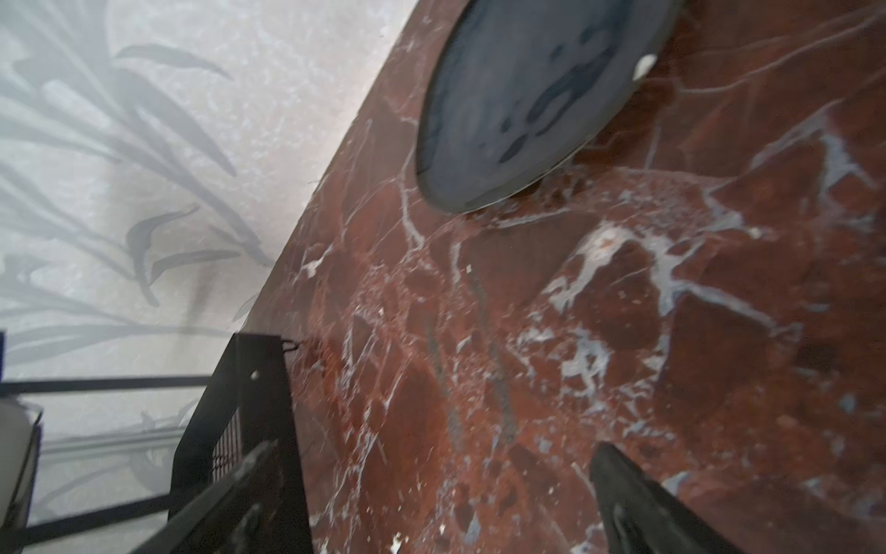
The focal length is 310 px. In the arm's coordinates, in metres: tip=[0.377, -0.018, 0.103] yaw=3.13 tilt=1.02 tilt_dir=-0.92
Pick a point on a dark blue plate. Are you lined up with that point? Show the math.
Dark blue plate: at (541, 95)
Spot straight below the gripper: (566, 423)
Offset right in the image ≈ 0.008 m (measured in the arm's xy plane; from this camera angle, the point appears left of the landing spot)
Offset up in the image ≈ 0.179 m
Image right, in the arm's axes = (cos(yaw), sin(yaw)) = (cos(3.13), sin(3.13)) = (-1.000, 0.012)
Image up, in the arm's axes = (-sin(yaw), cos(yaw)) = (-0.012, -1.000)
Move = offset right · image right + offset up · image up = 0.008 · (-1.000, 0.012) + 0.179 · (-0.012, -1.000) = (-0.010, -0.179) m
New position = tip + move = (0.377, -0.018) + (-0.010, -0.179) = (0.367, -0.197) m
Length of the move = √((-0.010)² + (-0.179)²) = 0.179 m
Lined up (within 0.02 m)? 0.179 ≥ 0.02, so no
